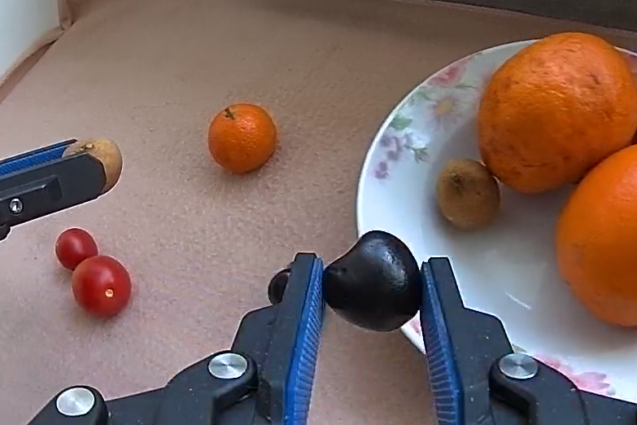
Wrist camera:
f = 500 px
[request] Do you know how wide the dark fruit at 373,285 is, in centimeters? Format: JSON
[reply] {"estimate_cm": 2.3}
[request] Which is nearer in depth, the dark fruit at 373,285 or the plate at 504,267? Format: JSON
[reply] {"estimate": "dark fruit"}
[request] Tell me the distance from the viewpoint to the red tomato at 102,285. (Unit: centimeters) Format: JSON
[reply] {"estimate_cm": 21.0}
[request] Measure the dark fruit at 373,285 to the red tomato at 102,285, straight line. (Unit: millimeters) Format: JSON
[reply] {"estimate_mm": 164}
